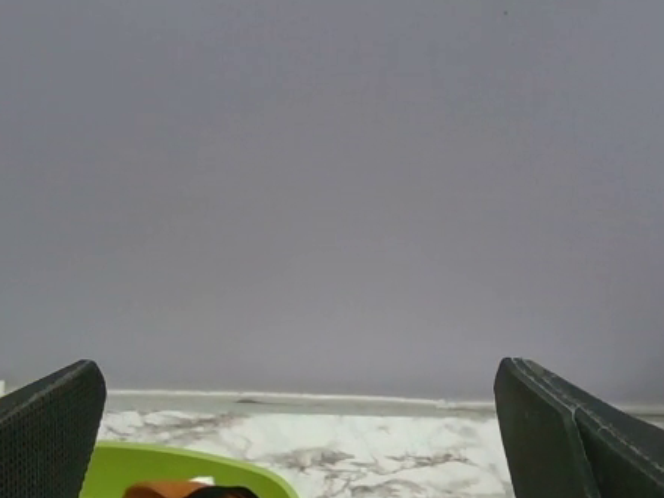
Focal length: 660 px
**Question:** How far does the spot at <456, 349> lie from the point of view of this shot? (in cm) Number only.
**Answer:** 85.7

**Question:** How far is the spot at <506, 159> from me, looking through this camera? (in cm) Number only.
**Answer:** 72.6

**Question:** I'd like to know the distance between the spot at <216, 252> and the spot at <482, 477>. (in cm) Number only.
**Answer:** 41.0

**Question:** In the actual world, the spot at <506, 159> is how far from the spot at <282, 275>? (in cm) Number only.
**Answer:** 28.3

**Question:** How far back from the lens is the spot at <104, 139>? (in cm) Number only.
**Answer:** 65.8

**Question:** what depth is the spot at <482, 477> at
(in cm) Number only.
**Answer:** 76.4

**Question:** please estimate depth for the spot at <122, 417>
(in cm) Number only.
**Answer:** 76.5

